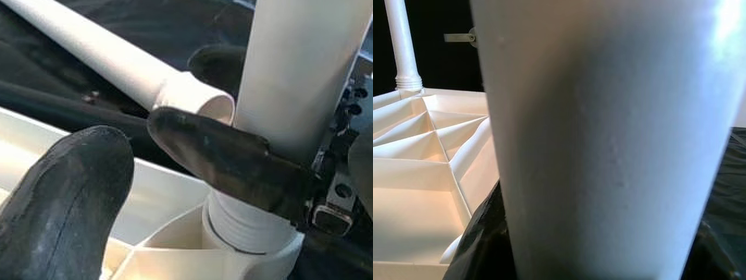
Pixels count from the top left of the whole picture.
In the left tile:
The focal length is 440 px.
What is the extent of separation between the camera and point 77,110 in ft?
1.044

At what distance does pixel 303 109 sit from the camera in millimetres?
145

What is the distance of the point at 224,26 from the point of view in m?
0.459

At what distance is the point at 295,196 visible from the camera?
15.2 centimetres

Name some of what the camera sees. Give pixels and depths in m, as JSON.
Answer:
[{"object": "leg", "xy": [251, 231], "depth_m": 0.197}]

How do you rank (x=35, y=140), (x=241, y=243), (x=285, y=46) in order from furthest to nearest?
(x=35, y=140) > (x=241, y=243) > (x=285, y=46)

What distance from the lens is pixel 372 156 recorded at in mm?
92

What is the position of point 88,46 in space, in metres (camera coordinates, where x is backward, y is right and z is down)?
(-0.364, -0.081, -0.078)

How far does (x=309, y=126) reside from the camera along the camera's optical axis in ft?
0.491

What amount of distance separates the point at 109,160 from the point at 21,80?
0.309m

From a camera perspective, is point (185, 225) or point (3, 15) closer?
point (185, 225)

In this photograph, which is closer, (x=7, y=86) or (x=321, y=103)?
(x=321, y=103)

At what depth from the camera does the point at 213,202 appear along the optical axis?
206 millimetres

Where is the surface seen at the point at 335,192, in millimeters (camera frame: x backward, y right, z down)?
(-145, 50, 17)

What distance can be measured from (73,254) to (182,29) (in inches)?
16.19

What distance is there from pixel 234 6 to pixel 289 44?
1.223 feet

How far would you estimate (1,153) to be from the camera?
289 mm
